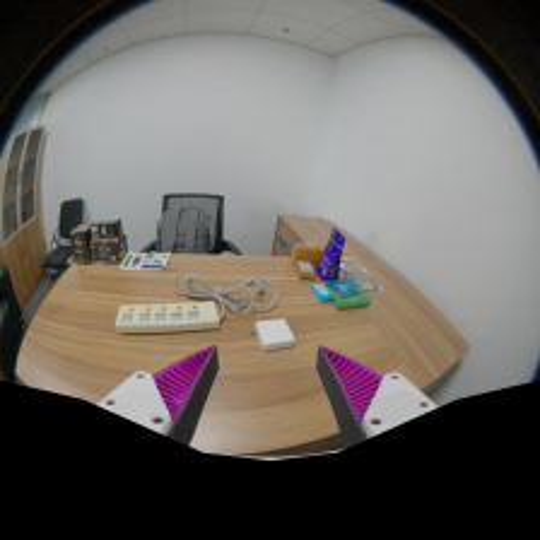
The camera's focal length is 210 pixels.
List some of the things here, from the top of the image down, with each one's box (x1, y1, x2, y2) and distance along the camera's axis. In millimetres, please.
1. black office chair: [142, 193, 241, 256], 1143 mm
2. gray backpack: [157, 207, 215, 253], 1130 mm
3. wooden cabinet: [272, 217, 301, 256], 1440 mm
4. cardboard box: [92, 219, 123, 239], 567 mm
5. purple package: [316, 229, 345, 282], 773 mm
6. cardboard box: [92, 234, 128, 265], 597 mm
7. cardboard box: [292, 243, 325, 268], 862 mm
8. white printed paper: [121, 251, 171, 270], 694 mm
9. green package: [323, 277, 371, 309], 678 mm
10. blue packet: [311, 282, 333, 301], 694 mm
11. white power strip: [116, 301, 219, 333], 472 mm
12. white square adapter: [256, 318, 294, 350], 483 mm

